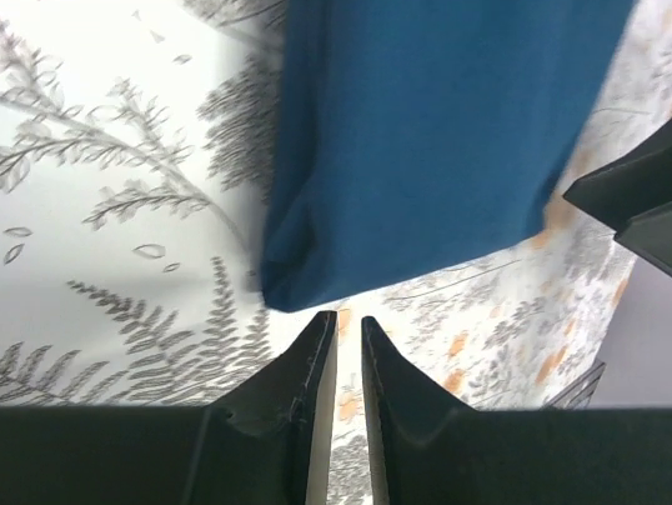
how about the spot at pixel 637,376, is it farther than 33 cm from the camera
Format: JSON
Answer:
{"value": true}
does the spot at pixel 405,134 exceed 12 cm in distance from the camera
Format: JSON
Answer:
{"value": true}
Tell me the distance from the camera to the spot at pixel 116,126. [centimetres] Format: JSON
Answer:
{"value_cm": 12.4}
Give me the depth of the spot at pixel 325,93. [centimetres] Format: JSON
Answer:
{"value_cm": 13.6}
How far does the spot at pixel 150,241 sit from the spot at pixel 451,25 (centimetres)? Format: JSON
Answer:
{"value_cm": 11.3}
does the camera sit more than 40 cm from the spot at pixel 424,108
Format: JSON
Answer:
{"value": false}
